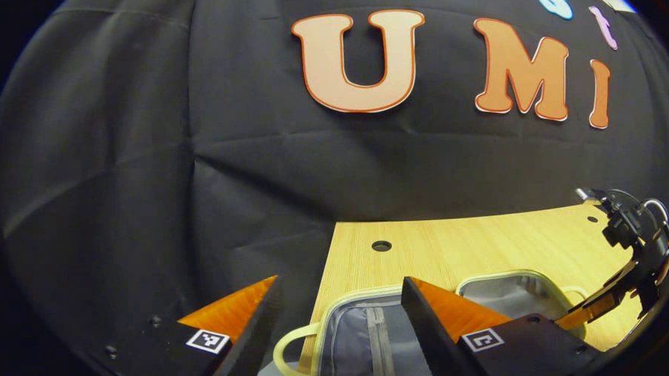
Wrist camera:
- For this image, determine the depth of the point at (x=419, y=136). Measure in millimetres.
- About 573 mm.
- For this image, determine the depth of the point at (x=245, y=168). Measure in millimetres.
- About 666 mm.
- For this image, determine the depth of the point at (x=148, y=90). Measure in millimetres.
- About 435 mm.
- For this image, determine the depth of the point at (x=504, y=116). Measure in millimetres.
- About 495 mm.
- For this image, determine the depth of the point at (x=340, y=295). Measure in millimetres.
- About 552 mm.
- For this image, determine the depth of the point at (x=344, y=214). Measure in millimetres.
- About 743 mm.
